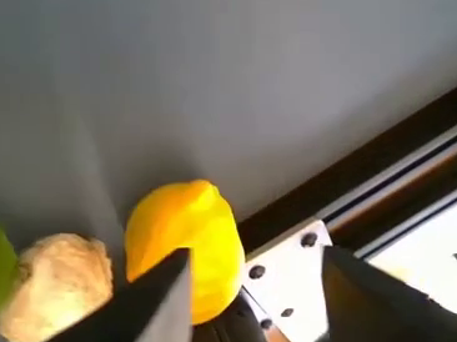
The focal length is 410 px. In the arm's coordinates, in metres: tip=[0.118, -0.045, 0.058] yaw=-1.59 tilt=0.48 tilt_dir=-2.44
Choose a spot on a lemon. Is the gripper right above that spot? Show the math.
Lemon: pixel (182, 216)
Going straight down, the gripper lands at: (186, 133)
Offset right in the picture ≈ -0.011 m
Offset up in the picture ≈ -0.014 m
Picture right, in the arm's axes = (cos(yaw), sin(yaw)) = (cos(-1.59), sin(-1.59)) = (-0.019, -1.000)
Picture up, in the arm's axes = (-sin(yaw), cos(yaw)) = (1.000, -0.019)
Move = offset right * picture right + offset up * picture up = -0.011 * (-0.019, -1.000) + (-0.014) * (1.000, -0.019) = (-0.014, 0.011) m
Goal = tip + move = (0.118, -0.045) + (-0.014, 0.011) = (0.104, -0.034) m
Length of the move = sqrt((-0.014)^2 + 0.011^2) = 0.018 m
Lined up (within 0.02 m)? 0.018 < 0.02, so yes
